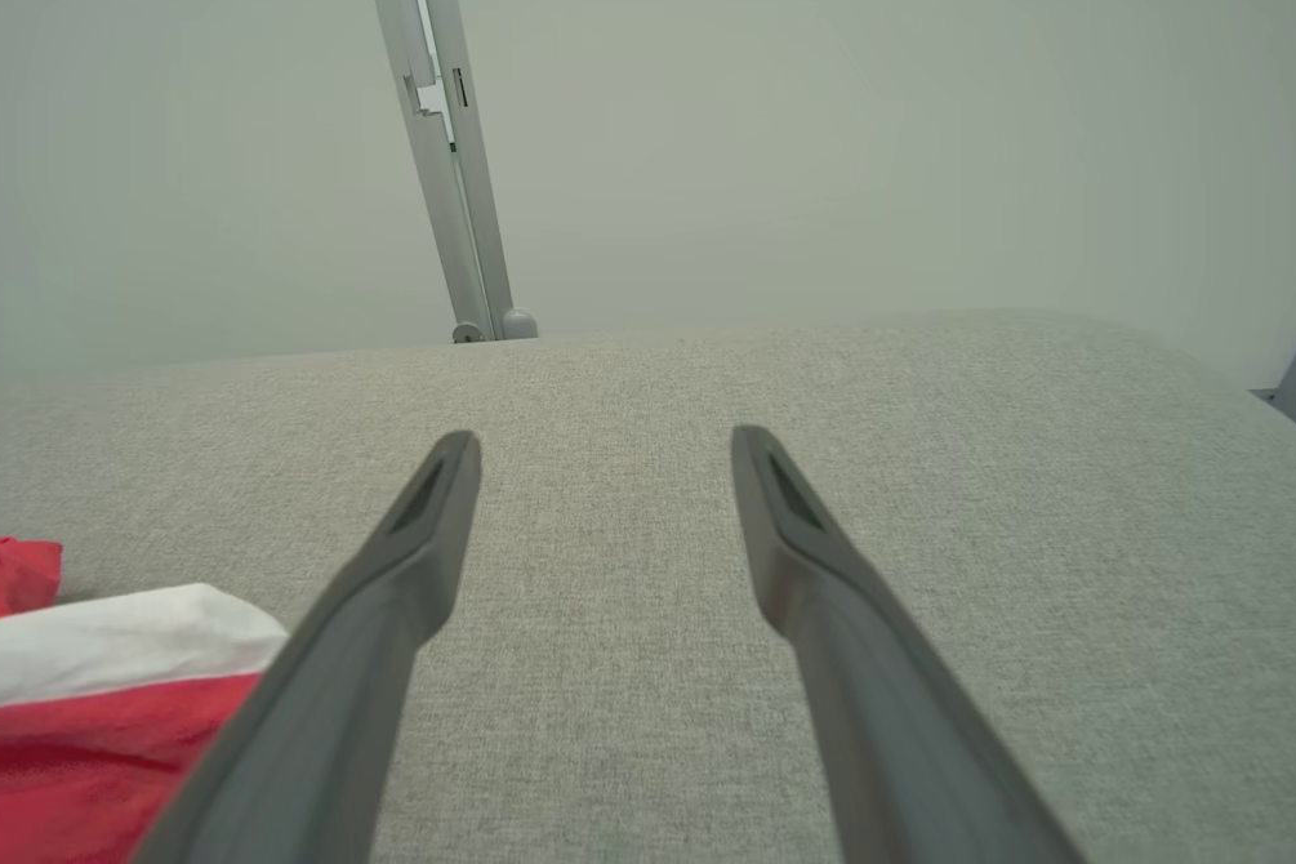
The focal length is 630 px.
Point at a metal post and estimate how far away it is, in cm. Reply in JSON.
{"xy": [441, 155], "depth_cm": 64.7}
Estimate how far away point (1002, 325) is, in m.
0.380
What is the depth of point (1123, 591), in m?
0.210
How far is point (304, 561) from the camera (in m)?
0.254
